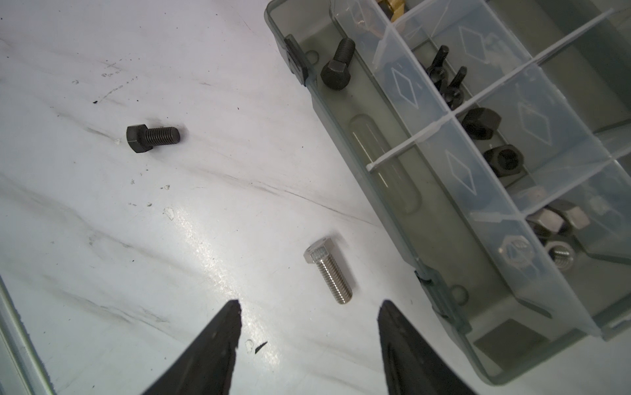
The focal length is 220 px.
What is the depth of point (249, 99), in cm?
22.5
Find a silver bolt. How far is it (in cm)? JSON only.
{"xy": [329, 275], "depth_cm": 18.1}
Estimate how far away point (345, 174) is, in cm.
20.8
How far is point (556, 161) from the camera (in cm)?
15.9
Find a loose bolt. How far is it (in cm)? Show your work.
Pixel: (151, 136)
Edges: (127, 140), (179, 133)
Size in pixels = √((179 − 127)² + (140 − 133)²) = 52 px
Physical size ≈ 4.7 cm
Depth = focal length × physical size ÷ size in pixels = 220 × 4.7 ÷ 52 = 19.9 cm
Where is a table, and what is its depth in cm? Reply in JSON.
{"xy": [136, 239], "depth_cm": 21.8}
